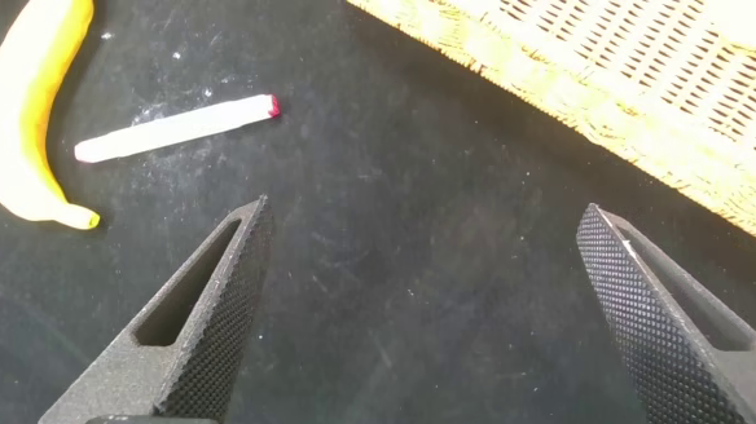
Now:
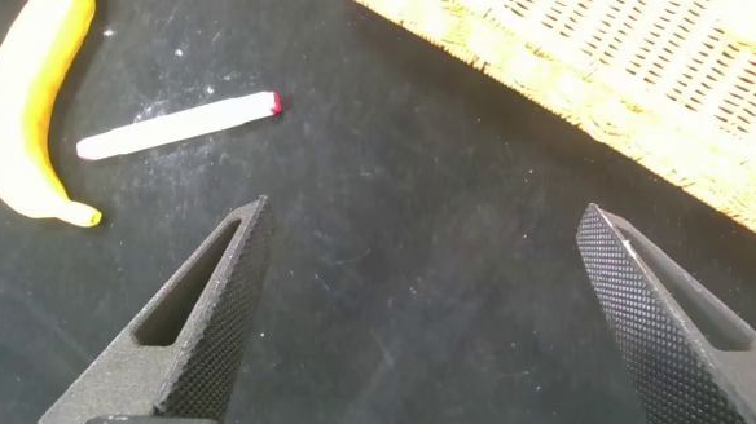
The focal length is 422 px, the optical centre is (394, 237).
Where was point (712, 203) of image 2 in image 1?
[707, 205]
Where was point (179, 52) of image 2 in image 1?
[177, 55]
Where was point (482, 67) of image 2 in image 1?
[479, 70]
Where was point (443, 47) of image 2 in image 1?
[440, 49]
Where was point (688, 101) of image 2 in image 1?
[683, 104]
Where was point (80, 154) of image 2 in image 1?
[78, 157]
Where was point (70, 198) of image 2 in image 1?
[68, 201]
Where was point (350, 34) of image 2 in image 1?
[347, 37]
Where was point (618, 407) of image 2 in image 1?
[615, 408]
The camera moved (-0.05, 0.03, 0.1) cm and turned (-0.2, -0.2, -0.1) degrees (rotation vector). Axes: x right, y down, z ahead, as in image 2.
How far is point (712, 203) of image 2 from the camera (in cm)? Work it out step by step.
Same point in image 1: (707, 205)
Lens distortion: small
With the camera's turn undone = (707, 205) rotated by (0.2, 0.2, 0.1) degrees = (709, 204)
Parallax in x = 709 - 712 = -3 px, too small to triangulate
Depth by eye ≈ 23.8 cm
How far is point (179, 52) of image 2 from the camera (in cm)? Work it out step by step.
Same point in image 1: (177, 55)
Lens distortion: small
With the camera's turn undone = (177, 55) rotated by (0.2, 0.2, 0.1) degrees = (179, 53)
Parallax in y = 53 - 52 = 1 px, too small to triangulate
Depth by eye ≈ 30.4 cm
